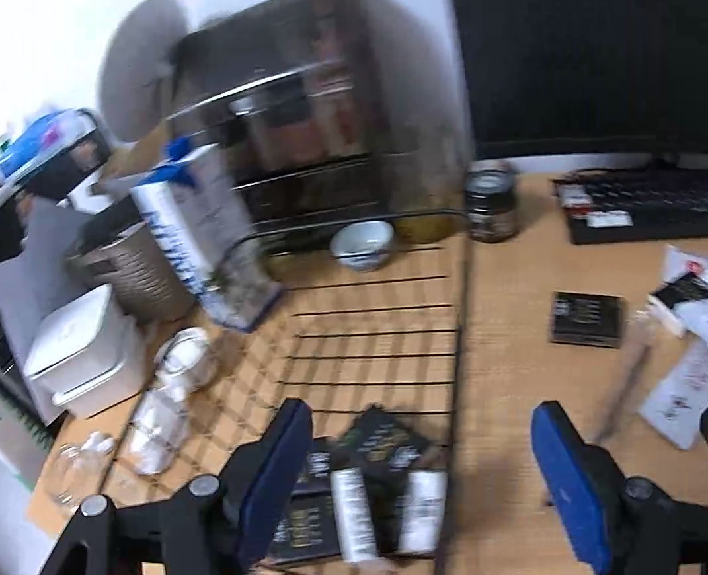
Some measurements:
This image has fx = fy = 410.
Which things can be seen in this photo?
There is a wire basket holding black and white packets, a blue and white carton, a small bowl, a dark jar, a keyboard, a monitor, a white lidded container and some packets on a wooden desk.
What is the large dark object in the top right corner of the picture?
A black monitor
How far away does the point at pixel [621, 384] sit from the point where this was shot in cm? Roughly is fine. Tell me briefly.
The point at pixel [621, 384] sits about 26 cm away.
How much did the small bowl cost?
The photo can't show what the bowl cost, so I can't tell.
